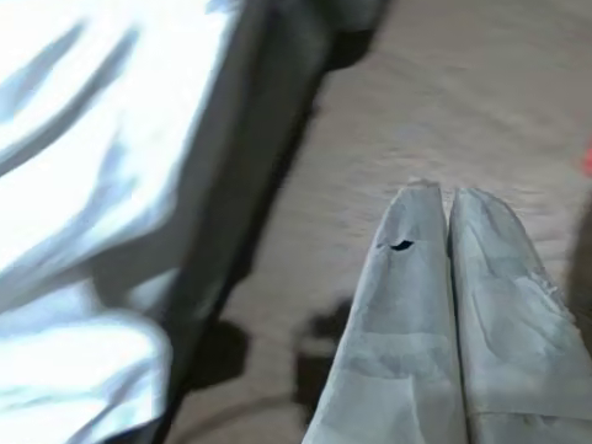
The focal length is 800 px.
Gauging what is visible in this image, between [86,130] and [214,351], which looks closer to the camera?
[86,130]

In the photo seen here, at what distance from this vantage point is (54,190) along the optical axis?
329 millimetres

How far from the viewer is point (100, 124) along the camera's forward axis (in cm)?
34.1

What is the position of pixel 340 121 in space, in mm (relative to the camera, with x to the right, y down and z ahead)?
(53, -114, 900)

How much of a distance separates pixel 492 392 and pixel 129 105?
28.5 centimetres

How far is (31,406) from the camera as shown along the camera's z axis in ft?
1.158

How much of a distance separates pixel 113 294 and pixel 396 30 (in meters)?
0.551

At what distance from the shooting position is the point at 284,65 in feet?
2.129

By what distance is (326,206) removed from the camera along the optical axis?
89.8 centimetres

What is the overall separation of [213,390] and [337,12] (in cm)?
45.7

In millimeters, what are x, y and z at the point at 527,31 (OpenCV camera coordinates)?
(263, -216, 879)

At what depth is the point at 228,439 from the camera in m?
0.912

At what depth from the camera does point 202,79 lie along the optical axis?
36.4 cm

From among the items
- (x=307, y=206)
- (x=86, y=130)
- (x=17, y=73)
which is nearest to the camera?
(x=17, y=73)

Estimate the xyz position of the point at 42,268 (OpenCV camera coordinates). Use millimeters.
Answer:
(-102, 19, 333)

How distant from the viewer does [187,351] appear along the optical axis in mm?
754

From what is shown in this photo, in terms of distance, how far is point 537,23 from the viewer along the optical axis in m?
0.878

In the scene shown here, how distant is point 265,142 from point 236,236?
0.343ft

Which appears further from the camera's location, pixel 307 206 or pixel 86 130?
pixel 307 206

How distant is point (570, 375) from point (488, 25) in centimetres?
85.2

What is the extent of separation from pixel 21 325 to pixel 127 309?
0.474 ft

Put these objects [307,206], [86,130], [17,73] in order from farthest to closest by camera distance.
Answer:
[307,206] > [86,130] > [17,73]
